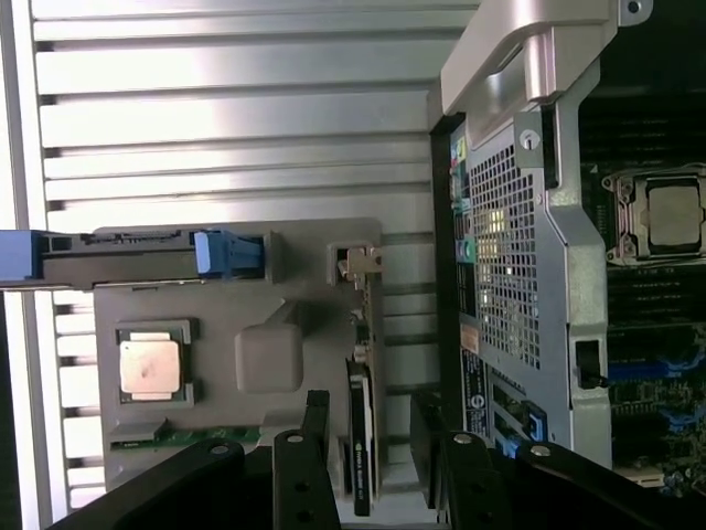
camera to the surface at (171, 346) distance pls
31.4 cm
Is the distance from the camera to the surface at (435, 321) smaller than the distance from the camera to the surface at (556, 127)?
no
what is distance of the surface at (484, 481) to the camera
8.4 cm
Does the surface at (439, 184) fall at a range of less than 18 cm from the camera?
no
